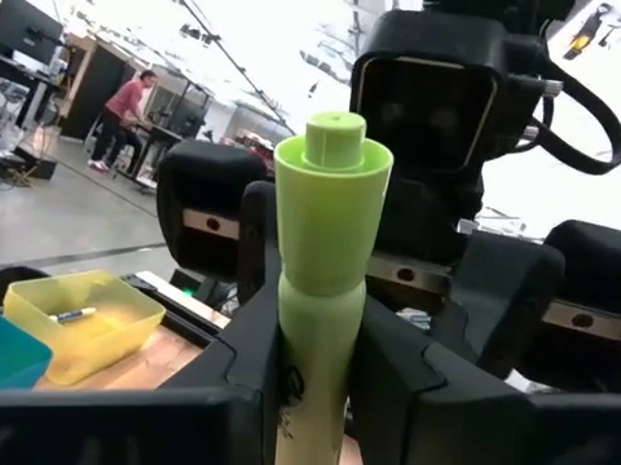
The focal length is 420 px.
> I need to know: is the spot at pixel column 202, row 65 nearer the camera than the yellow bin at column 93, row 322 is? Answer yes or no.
No
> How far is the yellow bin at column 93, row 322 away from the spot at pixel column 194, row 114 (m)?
4.64
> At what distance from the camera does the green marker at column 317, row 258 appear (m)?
0.08
